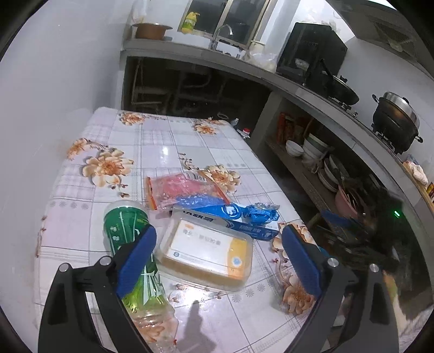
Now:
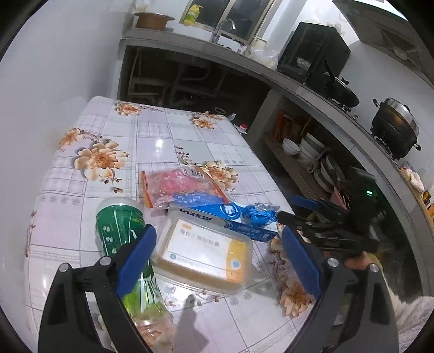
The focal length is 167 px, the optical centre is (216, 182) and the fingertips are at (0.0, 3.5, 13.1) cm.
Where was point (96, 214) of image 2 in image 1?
[104, 217]
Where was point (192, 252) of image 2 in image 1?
[194, 250]
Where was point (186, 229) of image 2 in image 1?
[189, 229]
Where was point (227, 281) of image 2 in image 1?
[228, 278]
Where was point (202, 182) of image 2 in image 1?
[204, 185]
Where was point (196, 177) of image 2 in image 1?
[198, 181]
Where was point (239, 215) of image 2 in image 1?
[240, 215]
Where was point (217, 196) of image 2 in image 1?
[219, 197]
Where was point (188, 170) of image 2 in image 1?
[191, 174]
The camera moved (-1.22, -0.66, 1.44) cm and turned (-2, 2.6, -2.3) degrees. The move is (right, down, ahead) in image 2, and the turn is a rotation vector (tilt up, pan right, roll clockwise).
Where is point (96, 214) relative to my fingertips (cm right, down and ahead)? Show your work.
Match in image 1: (104, 217)
Lens distortion: too large to triangulate
Depth by eye ≈ 16.1 cm
Right of the camera ≈ -14.5 cm
Down from the camera ≈ 3.9 cm
Offset = (right, down, depth) - fingertips = (-14.5, 3.9, 16.1) - (0.0, 3.5, 13.1) = (-14.5, 0.4, 3.0) cm
Between the fingers? no
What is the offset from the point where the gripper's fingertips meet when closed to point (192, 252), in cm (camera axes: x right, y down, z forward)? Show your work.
Match in image 1: (194, 250)
Lens distortion: small
Corrected for the turn = (194, 250) rotated by (2, -2.6, 2.3) degrees = (184, 243)
Parallax in y = 243 - 252 = -9 px, too small to triangulate
Depth by eye ≈ 20.9 cm
Right of the camera ≈ -3.3 cm
Down from the camera ≈ 9.3 cm
Offset = (right, down, depth) - fingertips = (-3.3, 9.3, 20.9) - (0.0, 3.5, 13.1) = (-3.3, 5.8, 7.8) cm
Between the fingers? no
